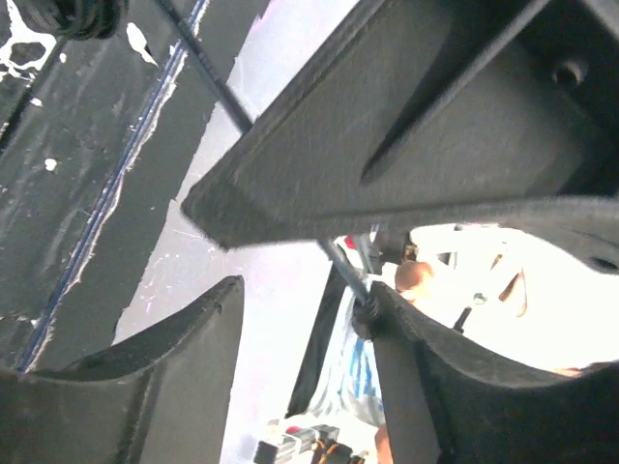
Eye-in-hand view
Q: Question for the scene: gripper goes 290 millimeters ahead in its facing direction — is the black coil seen at (80, 28) still beyond it? Write 1 for yes and 0 for no.
A: 0
Q: The gripper must shift which way to line up with the black coil seen at (80, 28), left or right? Reply in plain English.
A: I'm going with left.
